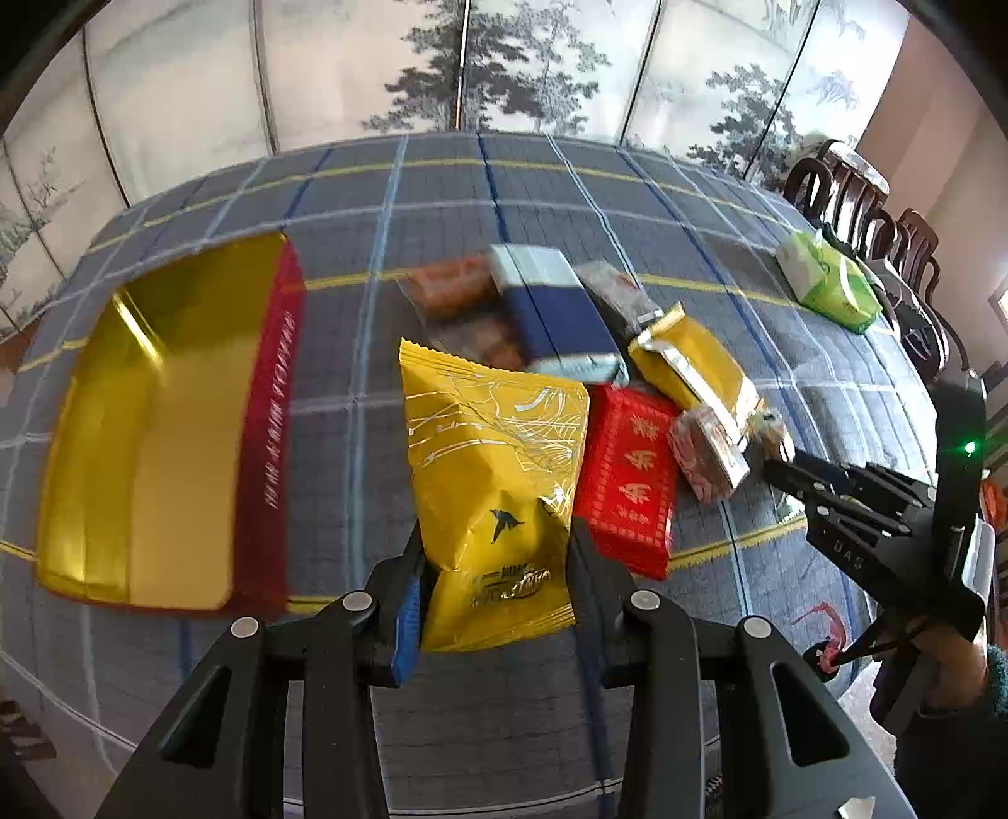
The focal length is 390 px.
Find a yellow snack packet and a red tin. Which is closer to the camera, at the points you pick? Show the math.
Yellow snack packet: pixel (497, 477), depth ≈ 9.2 cm
Red tin: pixel (271, 428), depth ≈ 16.5 cm
Depths: 9.2 < 16.5
Closer to the camera: yellow snack packet
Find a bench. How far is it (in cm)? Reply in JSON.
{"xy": [440, 188], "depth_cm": 33.0}
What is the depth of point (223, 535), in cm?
15.9
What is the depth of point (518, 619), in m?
0.104
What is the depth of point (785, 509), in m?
0.201
